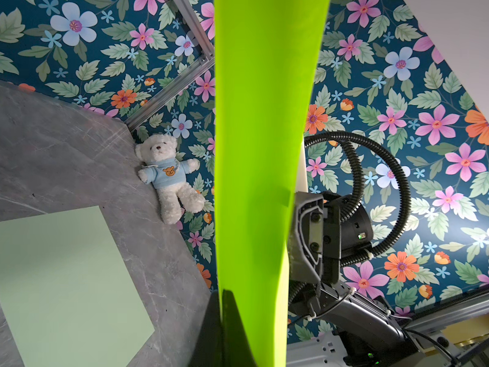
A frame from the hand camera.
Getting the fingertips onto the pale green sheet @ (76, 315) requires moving 0.255m to the left, 0.260m down and 0.157m forward.
